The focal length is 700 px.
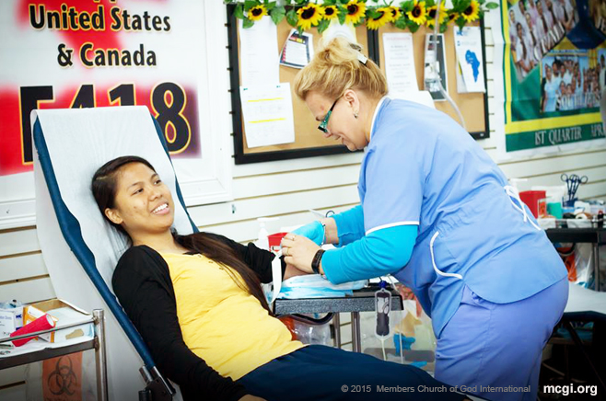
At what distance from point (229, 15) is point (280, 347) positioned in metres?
1.70

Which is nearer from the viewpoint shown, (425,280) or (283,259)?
(425,280)

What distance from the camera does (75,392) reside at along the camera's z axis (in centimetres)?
229

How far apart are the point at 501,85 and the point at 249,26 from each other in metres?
1.93

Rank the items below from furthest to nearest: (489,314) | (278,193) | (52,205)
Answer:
1. (278,193)
2. (52,205)
3. (489,314)

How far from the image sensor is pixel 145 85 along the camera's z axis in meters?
2.87

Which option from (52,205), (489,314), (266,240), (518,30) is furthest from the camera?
(518,30)

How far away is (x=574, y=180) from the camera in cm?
419

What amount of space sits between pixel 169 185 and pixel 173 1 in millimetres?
873

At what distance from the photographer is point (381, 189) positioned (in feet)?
5.83

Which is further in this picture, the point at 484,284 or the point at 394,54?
the point at 394,54

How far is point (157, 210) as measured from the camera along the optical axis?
2.27m

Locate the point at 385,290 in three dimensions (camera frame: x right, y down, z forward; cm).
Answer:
(24, 26, 205)

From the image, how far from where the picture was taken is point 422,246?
1863mm

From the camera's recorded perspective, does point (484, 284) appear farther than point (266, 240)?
No

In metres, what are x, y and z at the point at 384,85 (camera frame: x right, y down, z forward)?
(0.23, -0.33, 1.99)

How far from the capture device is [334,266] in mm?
1909

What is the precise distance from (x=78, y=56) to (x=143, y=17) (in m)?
0.33

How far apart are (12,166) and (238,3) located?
1.22 m

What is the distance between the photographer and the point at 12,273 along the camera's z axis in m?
2.60

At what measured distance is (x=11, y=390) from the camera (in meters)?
2.66

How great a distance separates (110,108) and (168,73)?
1.77ft

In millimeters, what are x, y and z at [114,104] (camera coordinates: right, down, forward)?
(-752, -384, 2783)
